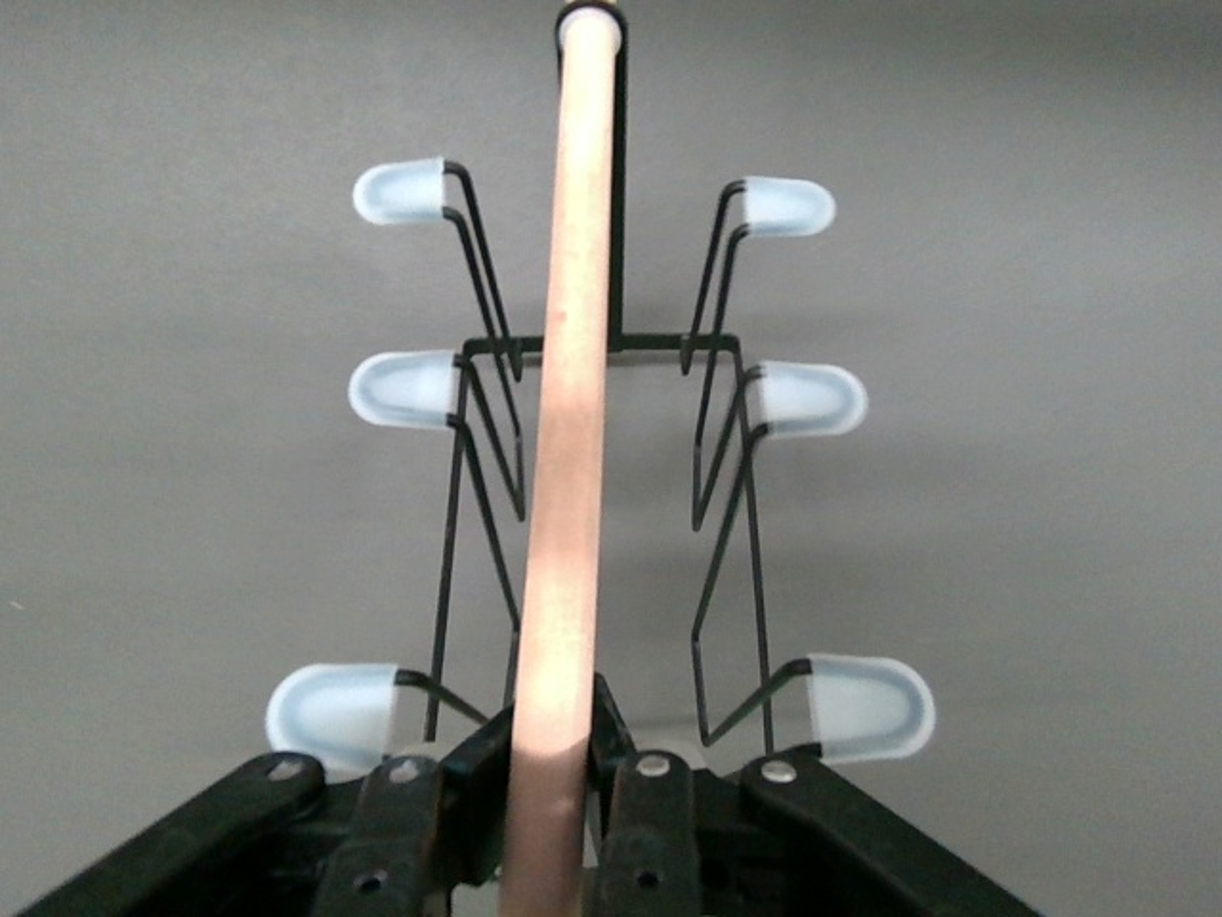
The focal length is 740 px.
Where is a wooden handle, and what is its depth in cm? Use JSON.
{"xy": [541, 879], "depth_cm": 11.9}
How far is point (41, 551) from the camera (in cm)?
41.2
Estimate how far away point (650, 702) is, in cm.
46.3
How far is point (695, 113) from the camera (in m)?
0.395
